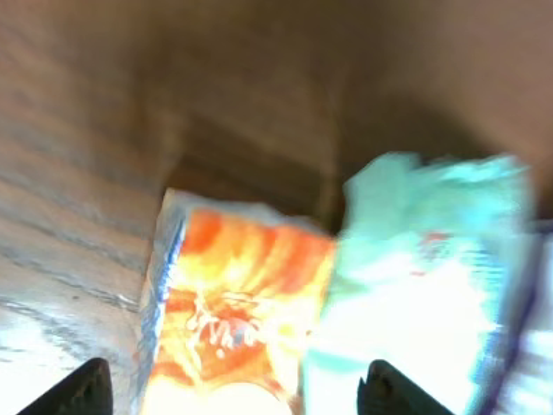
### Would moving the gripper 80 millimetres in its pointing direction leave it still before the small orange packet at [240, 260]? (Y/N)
N

